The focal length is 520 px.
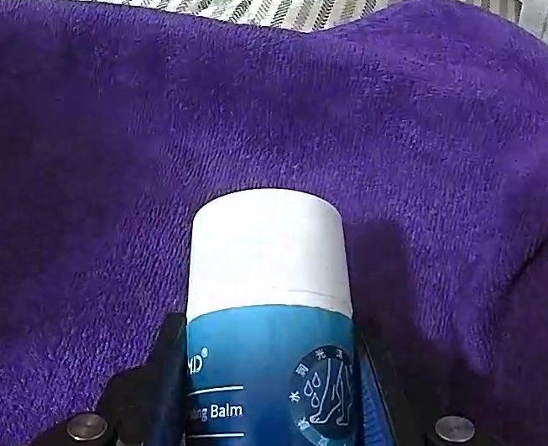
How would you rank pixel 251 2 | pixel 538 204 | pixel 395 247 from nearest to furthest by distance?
pixel 538 204
pixel 395 247
pixel 251 2

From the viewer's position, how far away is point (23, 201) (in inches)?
5.74

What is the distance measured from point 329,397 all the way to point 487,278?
2.29 inches

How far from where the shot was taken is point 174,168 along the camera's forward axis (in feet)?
0.488

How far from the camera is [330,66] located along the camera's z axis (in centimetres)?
13.1

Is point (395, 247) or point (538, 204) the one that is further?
point (395, 247)

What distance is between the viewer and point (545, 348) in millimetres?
101

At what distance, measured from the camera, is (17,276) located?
0.135 meters

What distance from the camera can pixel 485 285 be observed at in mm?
123

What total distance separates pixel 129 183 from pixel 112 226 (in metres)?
0.014

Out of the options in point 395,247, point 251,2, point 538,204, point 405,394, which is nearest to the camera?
point 405,394

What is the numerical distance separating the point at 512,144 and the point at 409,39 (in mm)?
40

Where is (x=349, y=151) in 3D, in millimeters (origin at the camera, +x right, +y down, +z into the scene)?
(21, -19, 139)

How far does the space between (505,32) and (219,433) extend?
0.122 m

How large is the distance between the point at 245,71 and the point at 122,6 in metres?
0.044

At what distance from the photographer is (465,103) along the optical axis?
12.4 centimetres

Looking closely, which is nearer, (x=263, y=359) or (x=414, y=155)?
(x=263, y=359)

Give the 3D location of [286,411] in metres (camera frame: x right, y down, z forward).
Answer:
(0.002, 0.033, 0.087)

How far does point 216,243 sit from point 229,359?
0.084 ft

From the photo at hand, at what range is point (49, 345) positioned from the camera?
127 millimetres

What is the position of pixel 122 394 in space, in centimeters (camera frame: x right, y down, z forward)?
(-2.6, 3.0, 8.4)

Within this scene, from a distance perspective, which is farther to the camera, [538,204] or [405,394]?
[538,204]

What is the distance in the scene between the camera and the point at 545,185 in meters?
0.113
